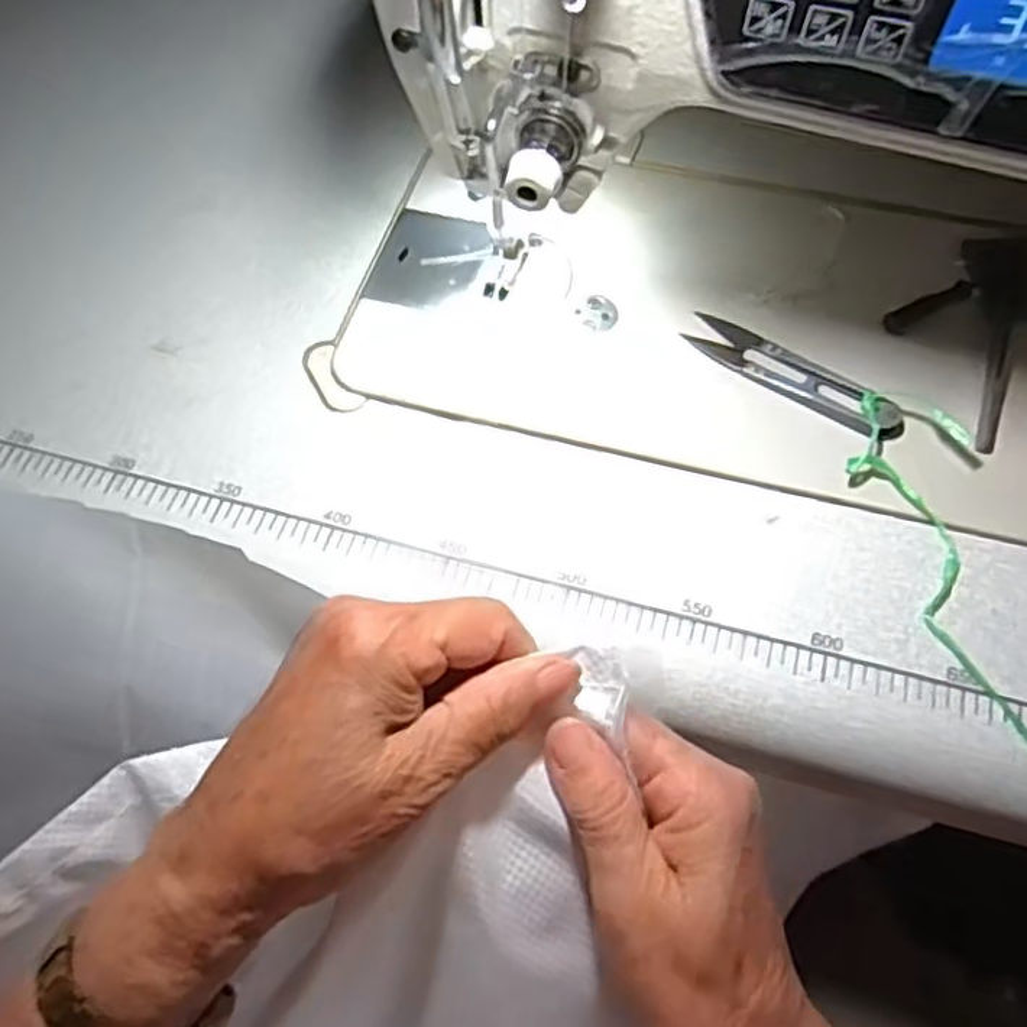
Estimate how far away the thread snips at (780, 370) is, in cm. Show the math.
Endpoints: (685, 335), (897, 438)
True size ≈ 10.4 cm
Size in the image = √((897 − 685)² + (438 − 335)²) = 236 px
Focal length ≈ 880 px
Distance from the camera = focal length × true size ÷ size in the image = 880 × 10.4 ÷ 236 = 38.8 cm
